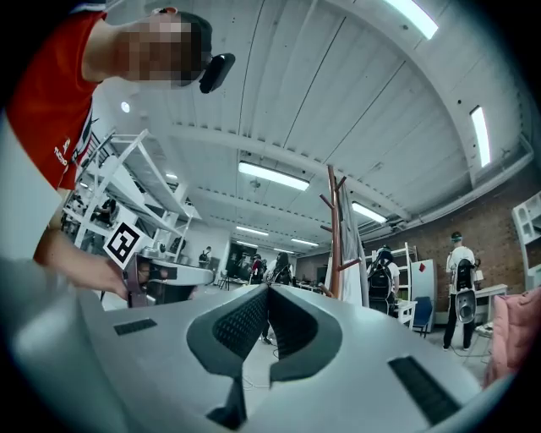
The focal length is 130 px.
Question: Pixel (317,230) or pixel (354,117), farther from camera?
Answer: pixel (317,230)

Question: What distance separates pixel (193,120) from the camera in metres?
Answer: 1.5

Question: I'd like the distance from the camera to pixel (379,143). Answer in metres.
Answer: 1.3

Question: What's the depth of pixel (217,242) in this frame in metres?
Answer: 3.8

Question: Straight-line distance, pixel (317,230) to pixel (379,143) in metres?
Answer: 2.9

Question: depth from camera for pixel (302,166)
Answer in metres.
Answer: 1.8

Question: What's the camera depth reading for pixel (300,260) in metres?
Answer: 4.1

